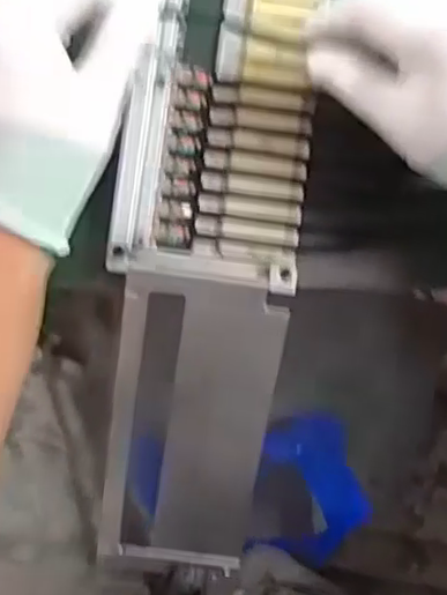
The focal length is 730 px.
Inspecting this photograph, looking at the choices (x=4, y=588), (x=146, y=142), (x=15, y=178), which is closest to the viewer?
(x=15, y=178)

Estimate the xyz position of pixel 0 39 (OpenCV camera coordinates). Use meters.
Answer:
(-0.101, -0.116, 0.329)

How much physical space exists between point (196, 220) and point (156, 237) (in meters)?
0.024

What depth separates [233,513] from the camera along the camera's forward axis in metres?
0.451

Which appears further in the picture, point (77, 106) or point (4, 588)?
point (4, 588)

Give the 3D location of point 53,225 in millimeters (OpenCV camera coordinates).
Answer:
(-78, -33, 338)

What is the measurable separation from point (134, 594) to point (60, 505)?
92 millimetres

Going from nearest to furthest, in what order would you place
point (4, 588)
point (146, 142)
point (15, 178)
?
point (15, 178) → point (146, 142) → point (4, 588)

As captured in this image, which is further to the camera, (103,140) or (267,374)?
(267,374)

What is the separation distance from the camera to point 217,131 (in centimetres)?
39.5

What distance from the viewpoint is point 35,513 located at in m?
0.438

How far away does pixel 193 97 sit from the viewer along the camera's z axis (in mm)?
387

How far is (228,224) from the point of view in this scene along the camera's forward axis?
392 millimetres

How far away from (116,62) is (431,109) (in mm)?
143

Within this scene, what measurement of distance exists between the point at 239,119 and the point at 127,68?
2.92 inches

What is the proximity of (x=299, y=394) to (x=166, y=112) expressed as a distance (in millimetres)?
713

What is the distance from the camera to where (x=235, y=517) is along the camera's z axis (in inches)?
17.71

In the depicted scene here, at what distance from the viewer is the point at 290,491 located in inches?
43.04

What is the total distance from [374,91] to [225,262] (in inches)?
4.54

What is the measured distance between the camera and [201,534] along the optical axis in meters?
0.467

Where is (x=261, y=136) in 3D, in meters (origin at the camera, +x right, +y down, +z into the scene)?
(0.020, -0.086, 0.391)

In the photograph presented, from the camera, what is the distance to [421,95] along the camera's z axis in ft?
1.049

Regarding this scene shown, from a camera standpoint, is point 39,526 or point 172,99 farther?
point 39,526
